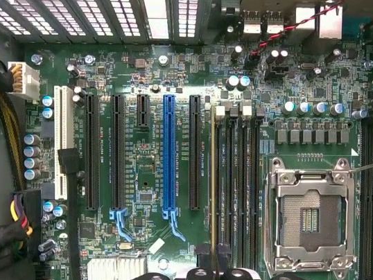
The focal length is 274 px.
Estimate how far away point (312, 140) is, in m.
0.222
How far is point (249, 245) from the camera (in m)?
0.222
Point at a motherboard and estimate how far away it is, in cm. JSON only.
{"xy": [144, 89], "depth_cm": 21.9}
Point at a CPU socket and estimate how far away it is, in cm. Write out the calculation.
Location: (308, 218)
Endpoints: (309, 169), (309, 270)
Span in the image = 270 - 169 = 101 px
Physical span ≈ 8.3 cm
Depth = focal length × physical span / span in the image = 274 × 8.3 / 101 = 22.5 cm
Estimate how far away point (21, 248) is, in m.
0.190
